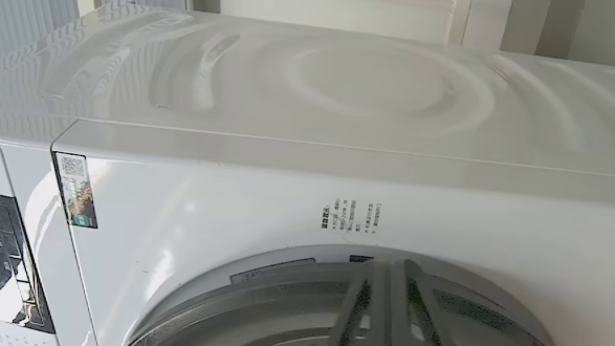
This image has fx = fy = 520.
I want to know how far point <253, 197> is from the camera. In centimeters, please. 43.0 cm
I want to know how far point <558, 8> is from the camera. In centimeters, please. 115.6 cm
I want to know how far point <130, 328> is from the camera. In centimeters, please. 49.6 cm
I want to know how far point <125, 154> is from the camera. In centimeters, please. 44.0 cm
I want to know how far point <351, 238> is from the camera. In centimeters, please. 42.6 cm
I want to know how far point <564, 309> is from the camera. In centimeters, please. 42.7 cm
